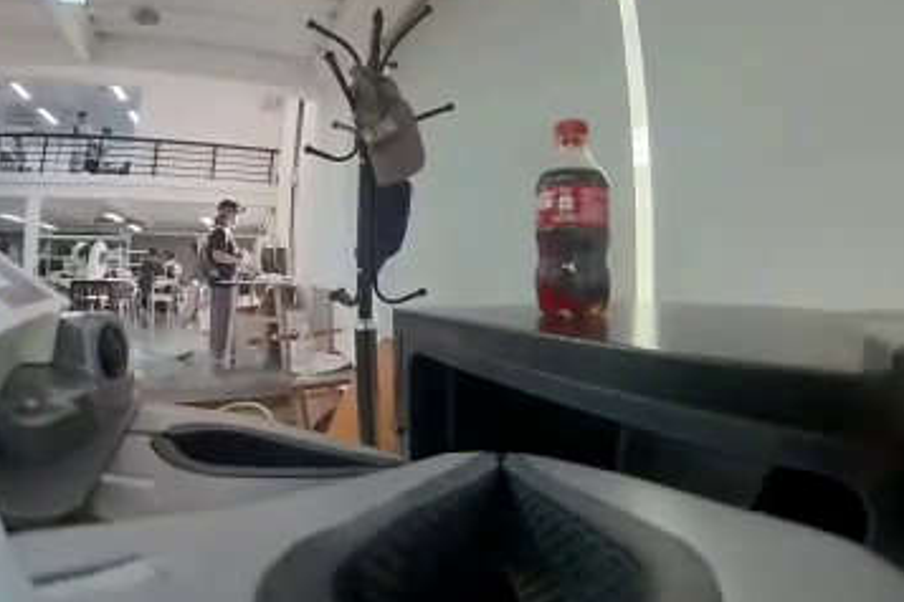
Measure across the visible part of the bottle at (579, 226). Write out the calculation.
True span: about 5.8 cm
Edge pixels: (535, 226), (608, 226)
Apparent span = 608 - 535 = 73 px
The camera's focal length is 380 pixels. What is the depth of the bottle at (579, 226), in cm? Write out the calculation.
Depth = focal length * true span / apparent span = 380 * 5.8 / 73 = 30.2 cm
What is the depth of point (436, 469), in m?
0.095
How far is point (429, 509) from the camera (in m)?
0.078
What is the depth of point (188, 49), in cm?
228.8
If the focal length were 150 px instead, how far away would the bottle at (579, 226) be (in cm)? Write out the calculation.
Depth = focal length * true span / apparent span = 150 * 5.8 / 73 = 11.9 cm
